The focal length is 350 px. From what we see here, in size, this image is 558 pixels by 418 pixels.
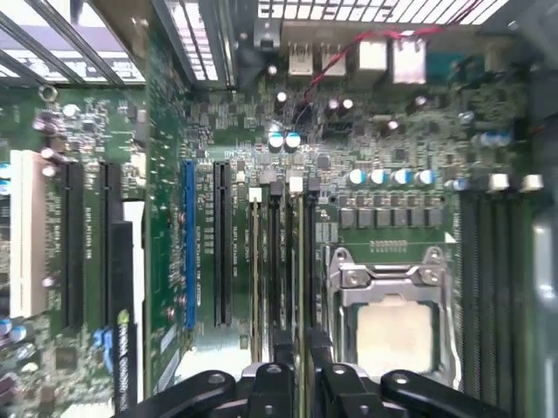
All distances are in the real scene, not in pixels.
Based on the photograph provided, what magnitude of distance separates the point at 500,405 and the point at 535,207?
0.394 feet

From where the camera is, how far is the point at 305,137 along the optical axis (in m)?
0.200

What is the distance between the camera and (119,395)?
0.406 ft

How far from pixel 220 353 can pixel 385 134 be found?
0.157 m

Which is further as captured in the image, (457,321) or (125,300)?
(457,321)

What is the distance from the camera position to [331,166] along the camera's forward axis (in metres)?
0.201

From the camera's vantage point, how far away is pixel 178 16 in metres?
0.126

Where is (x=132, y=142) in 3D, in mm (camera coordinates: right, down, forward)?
(-82, -40, 193)

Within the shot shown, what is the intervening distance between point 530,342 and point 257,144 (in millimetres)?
201

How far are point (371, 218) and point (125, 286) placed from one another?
0.443ft

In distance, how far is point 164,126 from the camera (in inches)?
5.55

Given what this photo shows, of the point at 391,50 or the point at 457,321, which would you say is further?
the point at 457,321

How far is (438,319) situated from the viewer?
7.77 inches

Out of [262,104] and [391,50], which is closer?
[391,50]

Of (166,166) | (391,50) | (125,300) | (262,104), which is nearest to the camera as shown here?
(125,300)

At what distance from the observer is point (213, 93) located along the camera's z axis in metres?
0.197

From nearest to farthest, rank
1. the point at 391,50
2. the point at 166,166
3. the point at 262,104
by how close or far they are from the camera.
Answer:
the point at 166,166 → the point at 391,50 → the point at 262,104

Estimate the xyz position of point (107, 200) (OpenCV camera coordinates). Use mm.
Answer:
(-92, -7, 187)

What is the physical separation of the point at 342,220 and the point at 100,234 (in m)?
0.135

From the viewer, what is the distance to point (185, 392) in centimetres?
9.0

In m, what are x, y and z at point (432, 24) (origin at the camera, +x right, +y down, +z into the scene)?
(0.076, -0.094, 0.169)

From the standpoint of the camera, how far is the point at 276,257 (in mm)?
196

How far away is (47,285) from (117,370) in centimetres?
8.3
